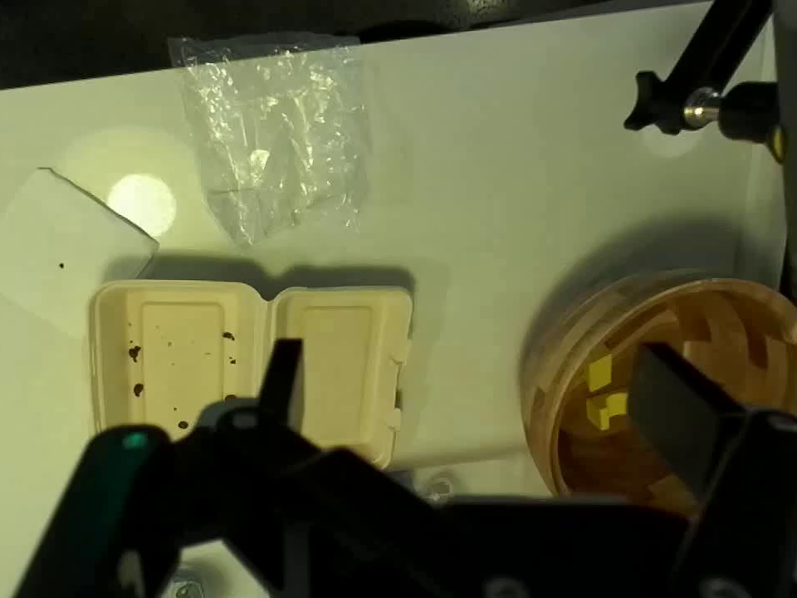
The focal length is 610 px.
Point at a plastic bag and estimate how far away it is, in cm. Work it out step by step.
Location: (288, 140)
Edge pixels: (267, 36), (287, 228)
Size in the image = √((287 − 267)² + (228 − 36)²) = 193 px
Physical size ≈ 17.2 cm
Depth = focal length × physical size ÷ size in the image = 610 × 17.2 ÷ 193 = 54.4 cm
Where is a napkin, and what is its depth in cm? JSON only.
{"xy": [57, 248], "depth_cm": 55.9}
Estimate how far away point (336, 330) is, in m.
0.637
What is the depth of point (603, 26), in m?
0.590
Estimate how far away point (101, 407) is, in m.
0.587
